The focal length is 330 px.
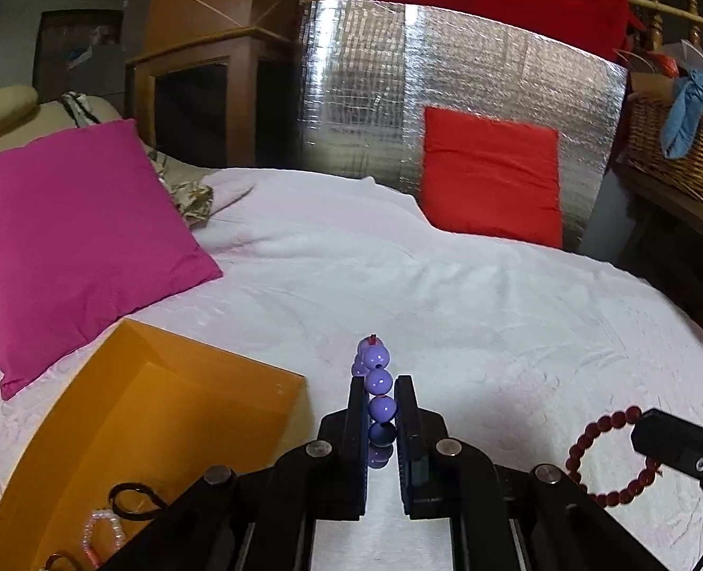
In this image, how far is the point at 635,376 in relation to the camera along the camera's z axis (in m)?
0.293

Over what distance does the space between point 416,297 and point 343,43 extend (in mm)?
819

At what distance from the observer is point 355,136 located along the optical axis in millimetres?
935

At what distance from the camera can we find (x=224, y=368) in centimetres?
24.4

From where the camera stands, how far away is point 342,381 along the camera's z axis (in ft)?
0.980

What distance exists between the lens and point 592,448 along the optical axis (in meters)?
0.218

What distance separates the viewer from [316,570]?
15.1 cm

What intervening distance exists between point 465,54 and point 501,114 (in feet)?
0.706

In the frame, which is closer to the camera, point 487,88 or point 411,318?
point 411,318

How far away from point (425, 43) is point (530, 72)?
0.322 m

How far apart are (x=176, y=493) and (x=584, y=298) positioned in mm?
614

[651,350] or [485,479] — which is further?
[651,350]

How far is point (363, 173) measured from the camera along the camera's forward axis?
0.995 metres

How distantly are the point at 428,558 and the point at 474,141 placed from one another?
90.3cm

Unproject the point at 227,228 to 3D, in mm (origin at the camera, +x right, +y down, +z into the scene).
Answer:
(-223, -103, 549)

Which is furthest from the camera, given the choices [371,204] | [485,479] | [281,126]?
[281,126]

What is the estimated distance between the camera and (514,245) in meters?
0.600

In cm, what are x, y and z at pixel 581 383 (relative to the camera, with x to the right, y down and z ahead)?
(25.9, 10.9, 29.0)

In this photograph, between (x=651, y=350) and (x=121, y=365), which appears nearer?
(x=121, y=365)

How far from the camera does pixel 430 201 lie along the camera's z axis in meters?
0.769

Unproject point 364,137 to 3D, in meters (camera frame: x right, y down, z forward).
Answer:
(0.033, -0.455, 0.932)

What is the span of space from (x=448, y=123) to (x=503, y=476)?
0.927 meters

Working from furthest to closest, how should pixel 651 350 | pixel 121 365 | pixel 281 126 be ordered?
pixel 281 126 → pixel 651 350 → pixel 121 365
